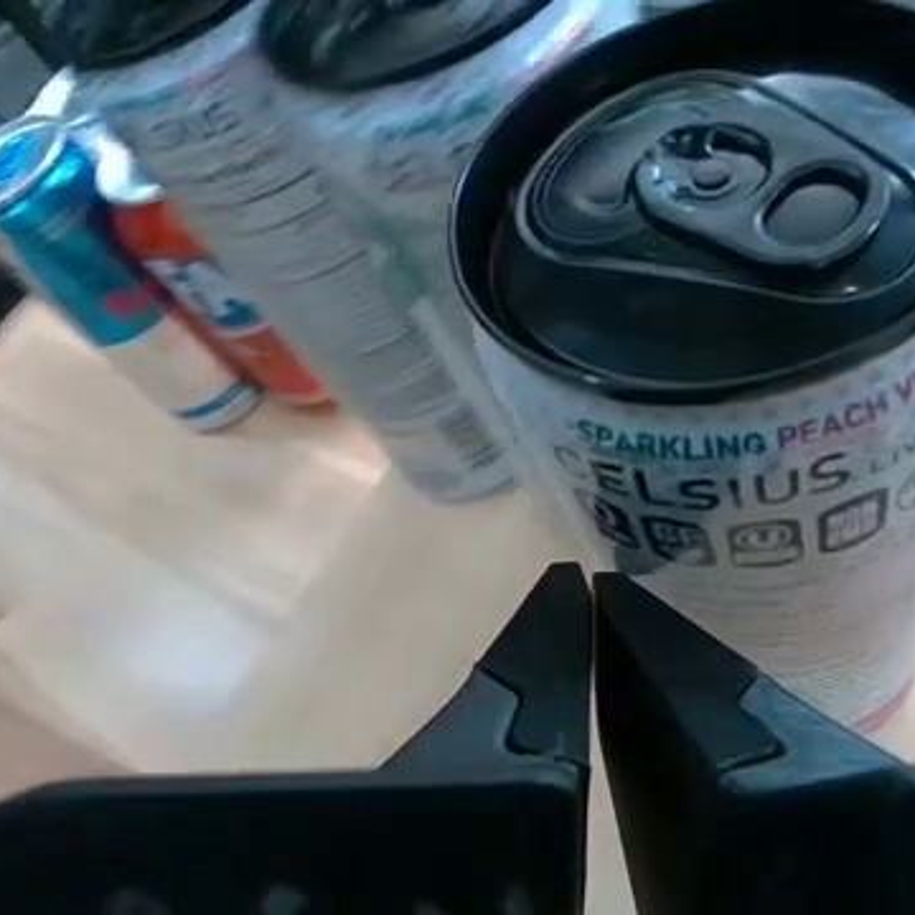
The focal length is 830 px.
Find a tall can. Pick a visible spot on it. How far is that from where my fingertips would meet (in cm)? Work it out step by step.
Where the fingertips would meet: pixel (609, 598), depth: about 10.9 cm
Tall can: pixel (153, 237), depth: about 27.8 cm
Forward = object depth - fingertip depth = 27.8 - 10.9 = 16.9 cm
Right of the fingertips: about -13.8 cm
Down from the fingertips: about -9.3 cm
Total distance = sqrt(forward^2 + right^2 + down^2) = sqrt(16.9^2 + (-13.8)^2 + (-9.3)^2) = 23.7 cm
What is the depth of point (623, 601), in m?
0.092
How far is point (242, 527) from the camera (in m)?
0.347
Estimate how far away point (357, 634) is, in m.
0.253
